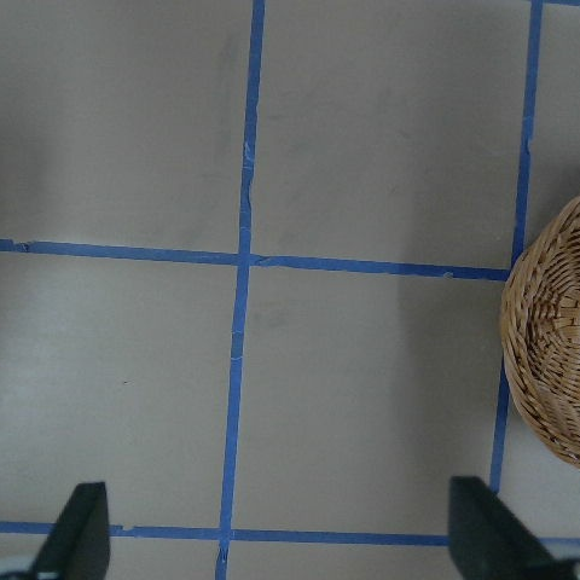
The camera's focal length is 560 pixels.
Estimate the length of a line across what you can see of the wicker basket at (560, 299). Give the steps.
Real size ≈ 18.6 cm
Edges: (559, 214), (559, 457)
Apparent size = 457 − 214 = 243 px
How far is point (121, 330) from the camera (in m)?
0.47
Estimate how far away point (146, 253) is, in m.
0.47
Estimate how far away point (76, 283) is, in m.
0.47
